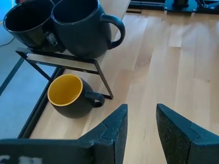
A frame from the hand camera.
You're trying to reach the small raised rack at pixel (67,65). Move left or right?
Left.
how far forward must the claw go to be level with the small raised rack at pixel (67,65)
~22.4 cm.
